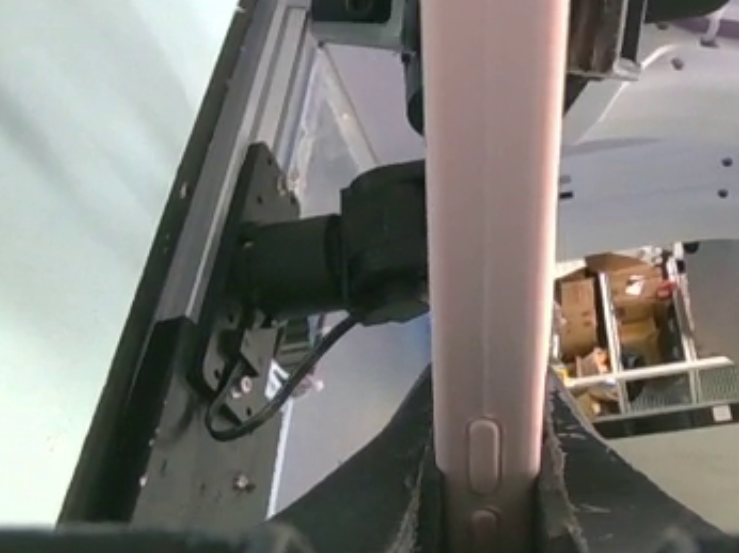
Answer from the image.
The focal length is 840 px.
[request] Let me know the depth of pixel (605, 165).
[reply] ~0.460 m
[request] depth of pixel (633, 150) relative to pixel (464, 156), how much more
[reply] ~0.381 m
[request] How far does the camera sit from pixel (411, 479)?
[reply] ~0.090 m
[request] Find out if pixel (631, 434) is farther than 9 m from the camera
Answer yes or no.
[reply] No
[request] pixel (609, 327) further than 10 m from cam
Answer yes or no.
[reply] No
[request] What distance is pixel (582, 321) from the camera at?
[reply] ~4.472 m
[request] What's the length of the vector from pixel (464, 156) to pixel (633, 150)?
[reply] ~0.411 m
